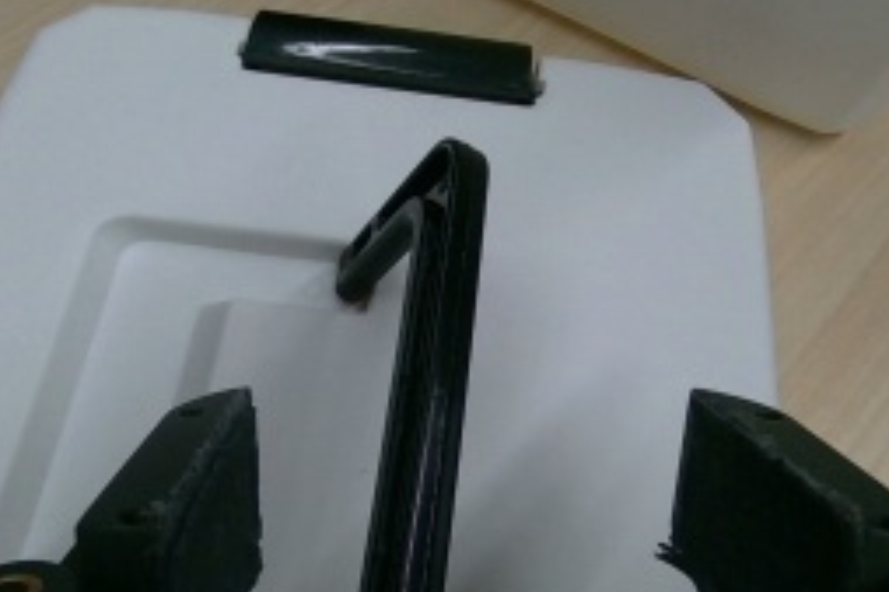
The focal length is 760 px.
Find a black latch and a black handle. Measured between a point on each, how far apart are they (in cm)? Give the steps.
Black latch: at (386, 57), depth ≈ 17.6 cm
Black handle: at (425, 411), depth ≈ 9.9 cm
Difference in the image plane ≈ 8.0 cm
Depth difference = 17.6 − 9.9 = 7.7 cm
Total distance = √(difference in the image plane² + depth difference²) = √(8.0² + 7.7²) = 11.1 cm
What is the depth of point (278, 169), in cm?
16.7
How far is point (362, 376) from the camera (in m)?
0.15
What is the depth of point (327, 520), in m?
0.14
